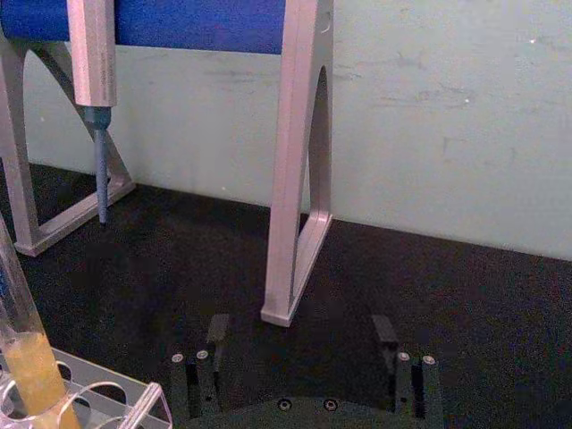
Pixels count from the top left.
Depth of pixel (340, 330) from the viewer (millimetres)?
Approximately 294mm.
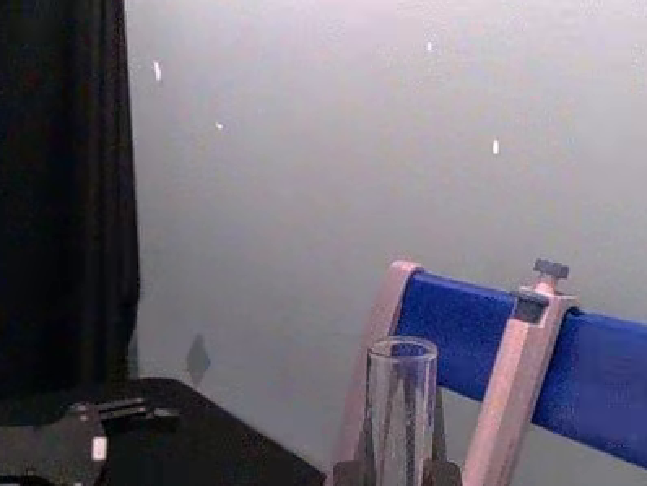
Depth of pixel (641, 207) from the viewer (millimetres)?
Approximately 424mm.
